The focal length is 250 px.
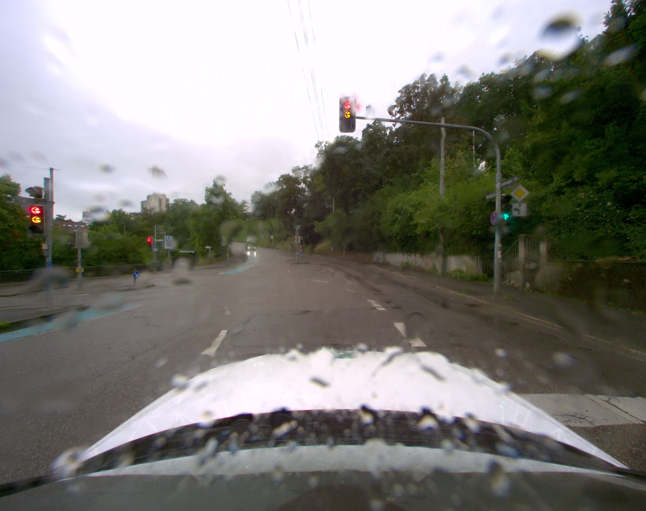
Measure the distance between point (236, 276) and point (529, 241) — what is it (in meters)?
15.8

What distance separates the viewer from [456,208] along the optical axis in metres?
11.9

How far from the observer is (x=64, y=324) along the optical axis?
656cm

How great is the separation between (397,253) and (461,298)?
1477 cm

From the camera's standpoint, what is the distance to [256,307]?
752cm

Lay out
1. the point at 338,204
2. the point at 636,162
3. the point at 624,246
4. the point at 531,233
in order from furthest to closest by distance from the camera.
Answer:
the point at 338,204 > the point at 531,233 > the point at 636,162 > the point at 624,246

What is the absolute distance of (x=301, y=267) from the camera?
74.8 ft

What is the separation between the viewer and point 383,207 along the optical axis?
2388 centimetres

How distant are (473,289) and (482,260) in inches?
128

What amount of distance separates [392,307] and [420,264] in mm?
12654

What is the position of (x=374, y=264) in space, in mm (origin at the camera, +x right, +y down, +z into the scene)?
(4984, 856, 24599)

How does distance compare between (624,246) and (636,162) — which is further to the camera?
(636,162)

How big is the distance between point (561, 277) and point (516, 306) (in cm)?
250

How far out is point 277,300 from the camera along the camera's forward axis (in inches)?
337

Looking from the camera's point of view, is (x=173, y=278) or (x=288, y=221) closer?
(x=173, y=278)

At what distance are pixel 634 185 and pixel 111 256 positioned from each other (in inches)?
1297

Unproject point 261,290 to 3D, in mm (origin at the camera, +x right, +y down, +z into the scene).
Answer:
(-2592, 1446, 10973)

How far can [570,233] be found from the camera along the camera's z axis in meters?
7.35

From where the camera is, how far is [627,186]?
6.07m

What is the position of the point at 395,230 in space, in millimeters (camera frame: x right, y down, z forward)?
(5476, -1857, 19071)

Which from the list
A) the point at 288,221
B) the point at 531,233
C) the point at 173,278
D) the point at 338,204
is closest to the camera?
the point at 531,233

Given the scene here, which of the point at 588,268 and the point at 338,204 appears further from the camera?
the point at 338,204

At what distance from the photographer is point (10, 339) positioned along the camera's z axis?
552 cm
